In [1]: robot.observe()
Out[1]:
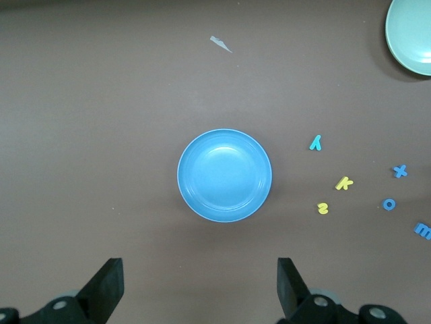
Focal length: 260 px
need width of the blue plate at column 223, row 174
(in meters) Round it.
I'd estimate 0.20m.
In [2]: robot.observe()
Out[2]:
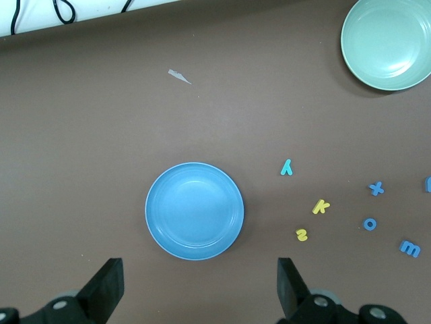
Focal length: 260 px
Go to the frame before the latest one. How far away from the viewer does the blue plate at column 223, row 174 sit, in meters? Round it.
About 0.56m.
